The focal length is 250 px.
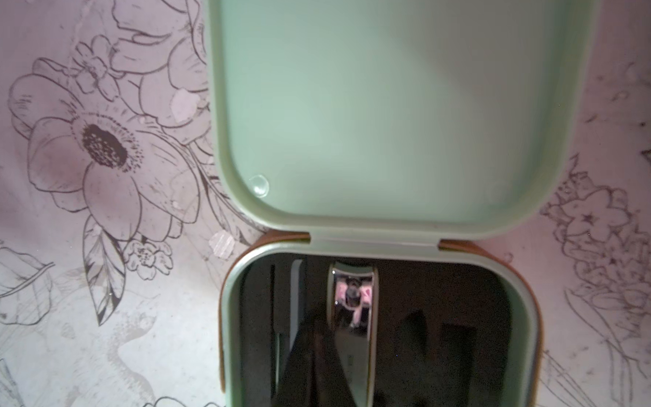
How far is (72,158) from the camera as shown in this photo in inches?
4.23

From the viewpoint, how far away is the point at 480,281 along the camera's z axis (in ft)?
0.313

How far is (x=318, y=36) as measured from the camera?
7.8cm

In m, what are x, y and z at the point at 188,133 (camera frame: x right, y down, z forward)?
(-0.060, -0.028, 0.103)

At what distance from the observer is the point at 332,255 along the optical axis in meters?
0.090

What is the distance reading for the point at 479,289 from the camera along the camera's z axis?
0.096 m

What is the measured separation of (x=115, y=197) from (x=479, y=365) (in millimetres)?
168

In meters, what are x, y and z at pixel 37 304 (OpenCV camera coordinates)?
(-0.148, 0.048, 0.121)

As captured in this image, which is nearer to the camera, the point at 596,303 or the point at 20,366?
the point at 596,303

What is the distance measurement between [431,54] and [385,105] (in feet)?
0.067

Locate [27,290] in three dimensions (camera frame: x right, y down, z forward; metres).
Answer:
(-0.153, 0.042, 0.120)

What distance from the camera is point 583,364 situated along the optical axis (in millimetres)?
105

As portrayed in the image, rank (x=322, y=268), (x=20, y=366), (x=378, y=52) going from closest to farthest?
1. (x=378, y=52)
2. (x=322, y=268)
3. (x=20, y=366)

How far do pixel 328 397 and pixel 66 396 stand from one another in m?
0.160

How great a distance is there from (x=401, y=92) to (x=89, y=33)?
0.132m

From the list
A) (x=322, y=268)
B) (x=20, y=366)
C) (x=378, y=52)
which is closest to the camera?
(x=378, y=52)

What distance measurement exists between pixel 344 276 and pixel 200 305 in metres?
0.071

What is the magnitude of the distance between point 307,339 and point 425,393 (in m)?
0.058

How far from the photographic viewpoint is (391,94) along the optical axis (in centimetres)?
8.1

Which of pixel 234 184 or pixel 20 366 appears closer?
pixel 234 184

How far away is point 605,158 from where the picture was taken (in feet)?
0.303

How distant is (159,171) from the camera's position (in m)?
0.106

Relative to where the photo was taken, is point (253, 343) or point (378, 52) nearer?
point (378, 52)
